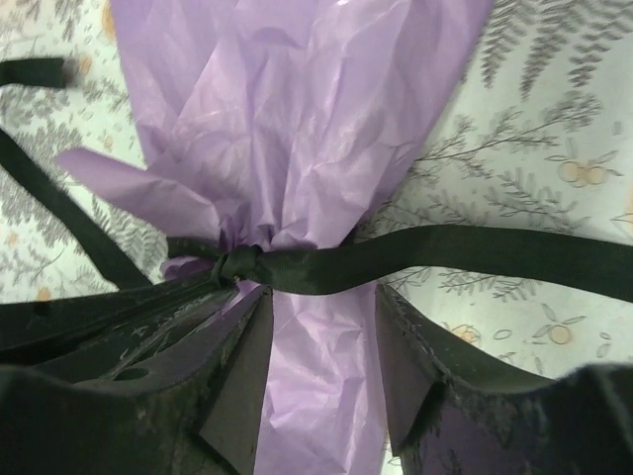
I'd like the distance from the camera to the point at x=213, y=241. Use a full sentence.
The depth at the point at x=213, y=241 is 22.4 cm.
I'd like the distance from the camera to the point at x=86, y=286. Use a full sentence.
The depth at the point at x=86, y=286 is 35.6 cm.
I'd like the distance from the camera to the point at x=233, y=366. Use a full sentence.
The depth at the point at x=233, y=366 is 8.8 cm.
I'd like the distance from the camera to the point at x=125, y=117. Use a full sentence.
The depth at the point at x=125, y=117 is 32.2 cm.
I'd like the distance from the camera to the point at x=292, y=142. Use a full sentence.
The depth at the point at x=292, y=142 is 20.7 cm.
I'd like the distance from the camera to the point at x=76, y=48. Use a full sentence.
The depth at the point at x=76, y=48 is 34.1 cm.
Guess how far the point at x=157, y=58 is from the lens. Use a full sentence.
The distance between the lens and the point at x=157, y=58 is 24.5 cm.
